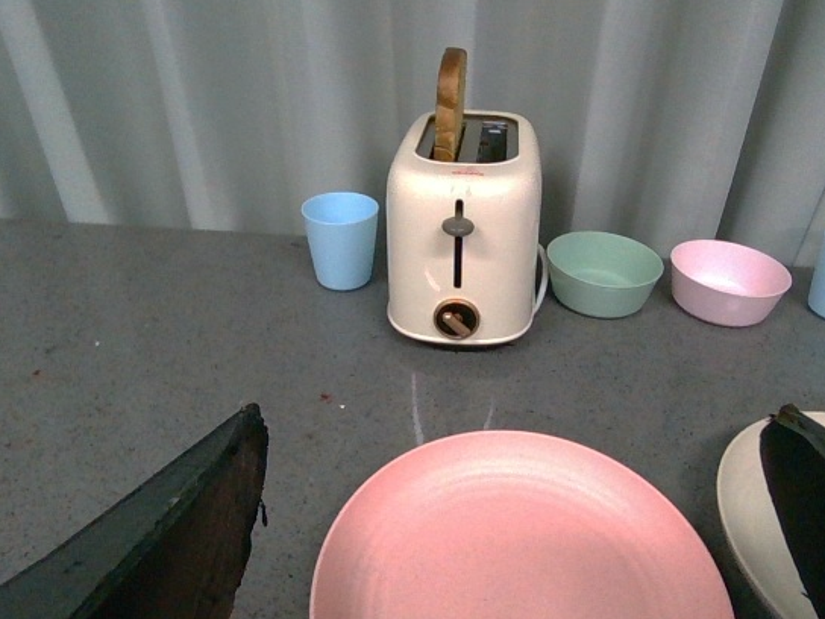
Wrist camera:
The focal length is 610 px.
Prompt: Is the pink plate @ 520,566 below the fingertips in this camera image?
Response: yes

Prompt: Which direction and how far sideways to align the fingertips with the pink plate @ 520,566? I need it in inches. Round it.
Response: right 1 inch

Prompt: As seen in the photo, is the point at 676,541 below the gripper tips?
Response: yes

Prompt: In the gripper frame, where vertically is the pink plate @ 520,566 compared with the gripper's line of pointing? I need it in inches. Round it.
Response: down 10 inches

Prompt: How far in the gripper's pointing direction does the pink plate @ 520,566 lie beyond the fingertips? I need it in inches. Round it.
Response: approximately 6 inches

